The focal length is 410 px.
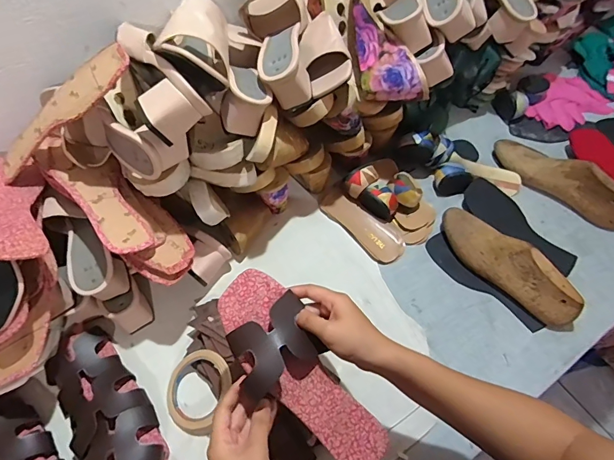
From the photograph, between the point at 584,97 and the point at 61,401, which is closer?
the point at 61,401

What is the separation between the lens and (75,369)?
22.24 inches

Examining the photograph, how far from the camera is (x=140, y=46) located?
0.487m

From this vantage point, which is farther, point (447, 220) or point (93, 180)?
point (447, 220)

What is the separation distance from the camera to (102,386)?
1.793ft

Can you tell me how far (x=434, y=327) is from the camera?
60.7 cm

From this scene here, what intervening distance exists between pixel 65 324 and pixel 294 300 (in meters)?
0.393

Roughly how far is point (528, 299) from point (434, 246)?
159 mm

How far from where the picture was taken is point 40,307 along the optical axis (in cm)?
49.9

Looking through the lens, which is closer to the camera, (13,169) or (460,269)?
(13,169)

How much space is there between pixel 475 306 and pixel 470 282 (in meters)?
0.041

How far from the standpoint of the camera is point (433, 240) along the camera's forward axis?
68.1 centimetres

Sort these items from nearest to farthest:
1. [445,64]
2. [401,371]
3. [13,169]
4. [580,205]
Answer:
[401,371], [13,169], [445,64], [580,205]

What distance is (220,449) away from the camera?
1.264ft

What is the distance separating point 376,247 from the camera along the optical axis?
2.216ft

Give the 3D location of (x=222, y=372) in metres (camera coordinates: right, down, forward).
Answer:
(-0.111, 0.189, 0.542)

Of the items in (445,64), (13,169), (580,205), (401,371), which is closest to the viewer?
(401,371)

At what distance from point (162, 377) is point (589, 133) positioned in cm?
84.1

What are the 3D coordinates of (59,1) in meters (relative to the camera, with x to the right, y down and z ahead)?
(-0.308, -0.284, 0.514)

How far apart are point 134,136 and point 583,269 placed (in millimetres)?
693

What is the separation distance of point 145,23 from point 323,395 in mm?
547

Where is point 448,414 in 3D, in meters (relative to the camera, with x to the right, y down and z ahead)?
(0.141, 0.184, 0.404)

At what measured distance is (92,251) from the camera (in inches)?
21.95
